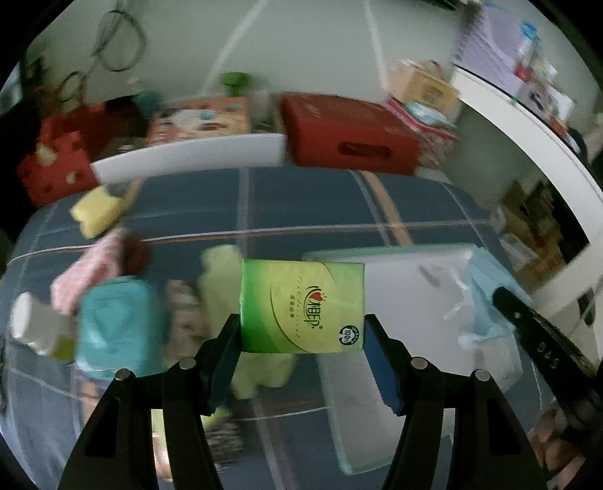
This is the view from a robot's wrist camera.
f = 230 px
The image puts point (x=254, y=415) at a depth of 182 millimeters.
Of point (x=215, y=439) and point (x=106, y=204), the one farther from the camera is point (x=106, y=204).
Point (x=233, y=71) has a depth from the camera of 473 millimeters.
Along the camera's viewing axis, point (x=243, y=250) is 281 millimeters out.
Measured from the camera, the farther of point (x=378, y=256) and point (x=293, y=428) is point (x=378, y=256).
